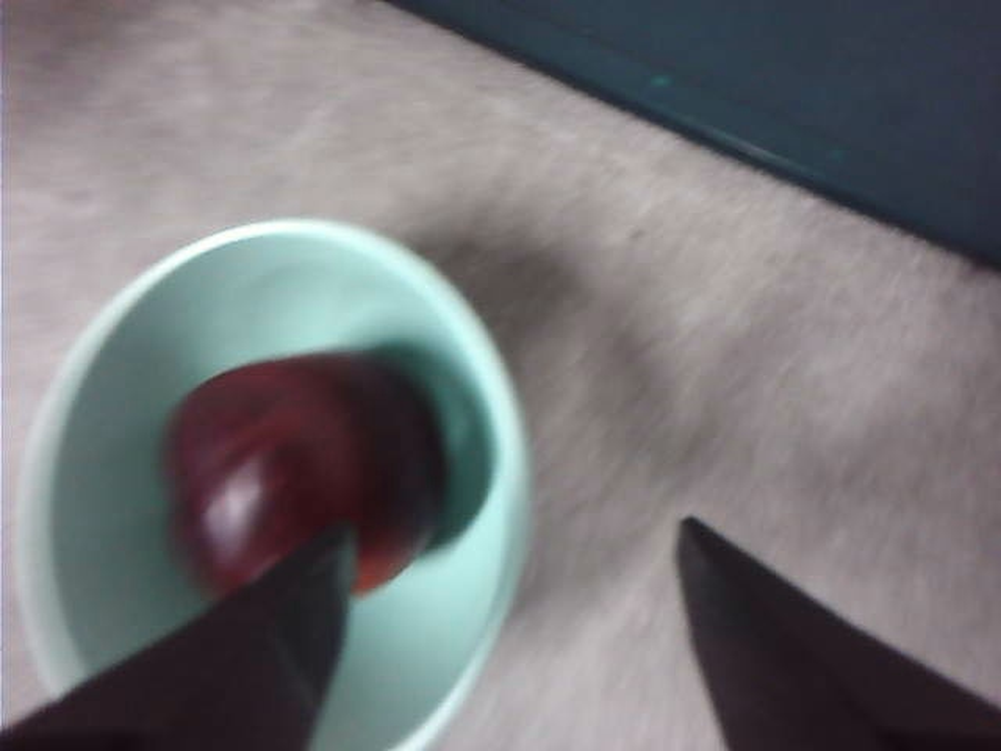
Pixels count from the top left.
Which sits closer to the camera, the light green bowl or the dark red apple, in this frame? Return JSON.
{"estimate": "dark red apple"}
